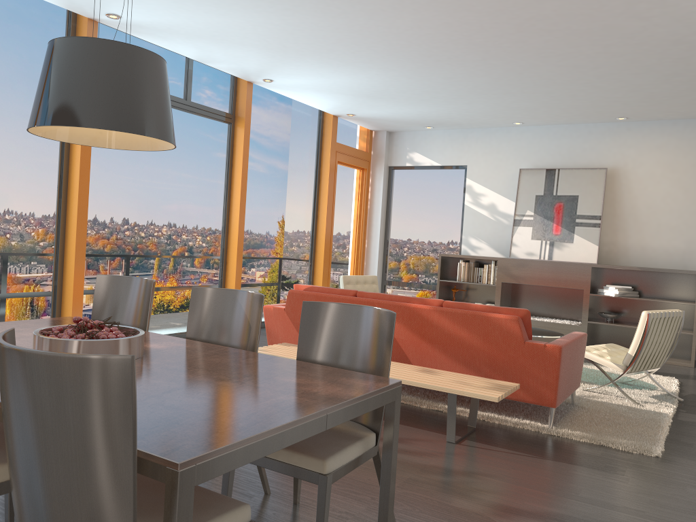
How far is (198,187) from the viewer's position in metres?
7.10

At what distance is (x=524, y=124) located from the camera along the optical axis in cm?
887

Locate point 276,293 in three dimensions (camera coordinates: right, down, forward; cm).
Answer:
(-101, 53, 852)

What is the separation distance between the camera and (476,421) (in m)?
4.41

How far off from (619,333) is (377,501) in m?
6.35

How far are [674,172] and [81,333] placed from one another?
789 centimetres

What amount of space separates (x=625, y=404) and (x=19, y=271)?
535 cm

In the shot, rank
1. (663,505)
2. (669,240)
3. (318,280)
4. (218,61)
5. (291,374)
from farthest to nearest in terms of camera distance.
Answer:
1. (318,280)
2. (669,240)
3. (218,61)
4. (663,505)
5. (291,374)

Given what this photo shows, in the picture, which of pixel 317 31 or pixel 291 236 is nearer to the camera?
pixel 317 31

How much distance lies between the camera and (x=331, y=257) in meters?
9.33

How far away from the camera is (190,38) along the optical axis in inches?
233

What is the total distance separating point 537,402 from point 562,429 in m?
0.25

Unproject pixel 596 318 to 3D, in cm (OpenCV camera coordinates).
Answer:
(344, 87, 834)

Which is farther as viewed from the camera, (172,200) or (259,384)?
(172,200)

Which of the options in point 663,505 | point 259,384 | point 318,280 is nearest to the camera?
point 259,384

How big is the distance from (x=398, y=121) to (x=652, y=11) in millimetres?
4914

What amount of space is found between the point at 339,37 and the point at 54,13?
2589 millimetres

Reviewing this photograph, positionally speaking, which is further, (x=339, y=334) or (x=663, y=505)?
(x=663, y=505)

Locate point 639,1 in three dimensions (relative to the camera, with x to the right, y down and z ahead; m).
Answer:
(2.14, -1.87, 4.42)

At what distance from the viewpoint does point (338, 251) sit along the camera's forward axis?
31.8 ft

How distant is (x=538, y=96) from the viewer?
23.9ft

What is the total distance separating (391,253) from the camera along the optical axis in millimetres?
10246

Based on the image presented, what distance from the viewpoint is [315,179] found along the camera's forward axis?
915cm
